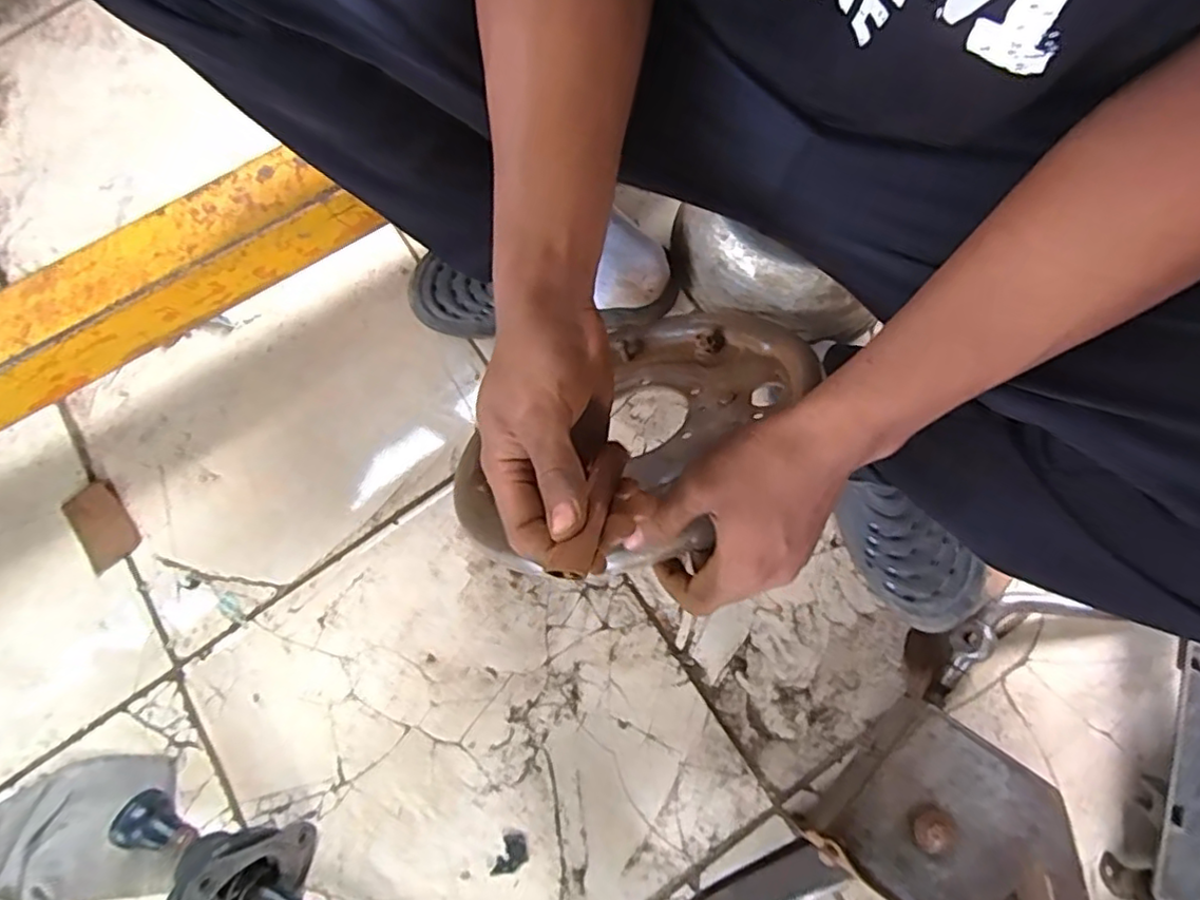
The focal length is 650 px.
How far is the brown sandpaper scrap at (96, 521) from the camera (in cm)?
65.7
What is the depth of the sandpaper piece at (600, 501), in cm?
32.1
